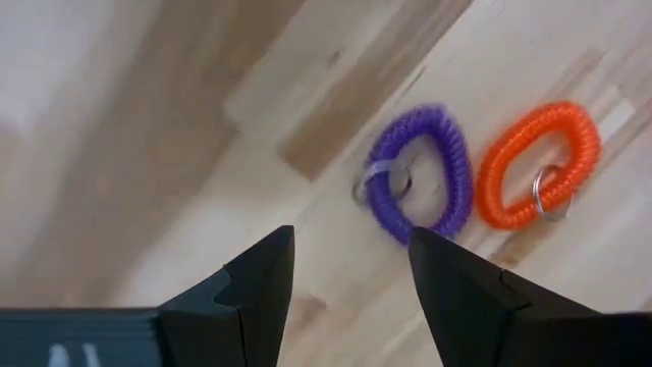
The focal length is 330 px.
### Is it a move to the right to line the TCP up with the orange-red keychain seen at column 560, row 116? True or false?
true

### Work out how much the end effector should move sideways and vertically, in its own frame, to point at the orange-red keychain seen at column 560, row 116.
8.6 centimeters to the right, then 3.6 centimeters up

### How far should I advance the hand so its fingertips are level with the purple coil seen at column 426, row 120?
approx. 3.7 centimeters

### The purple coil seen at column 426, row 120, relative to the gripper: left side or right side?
right

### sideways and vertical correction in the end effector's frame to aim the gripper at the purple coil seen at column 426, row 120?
2.9 centimeters to the right, then 3.5 centimeters up

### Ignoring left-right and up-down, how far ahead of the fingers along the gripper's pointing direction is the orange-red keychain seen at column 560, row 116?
approx. 4.2 centimeters

